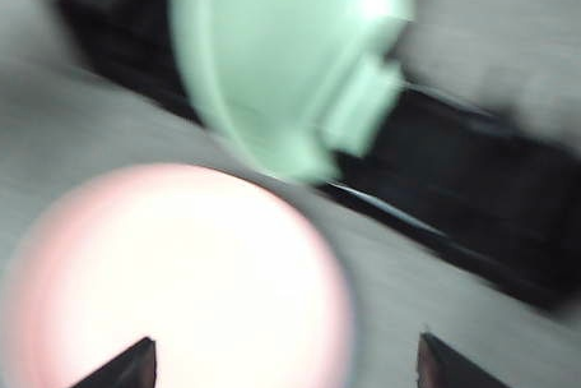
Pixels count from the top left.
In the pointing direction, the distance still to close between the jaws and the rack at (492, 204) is 26 centimeters.
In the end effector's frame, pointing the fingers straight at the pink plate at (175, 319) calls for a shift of 7 centimeters to the left and 13 centimeters down.
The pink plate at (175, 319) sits 28 centimeters from the gripper's fingertips.
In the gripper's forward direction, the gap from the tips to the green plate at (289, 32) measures 28 centimeters.
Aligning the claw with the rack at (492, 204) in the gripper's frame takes 14 centimeters to the right and 6 centimeters down.
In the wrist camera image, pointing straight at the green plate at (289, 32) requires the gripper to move up.
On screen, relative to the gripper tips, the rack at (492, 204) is higher.
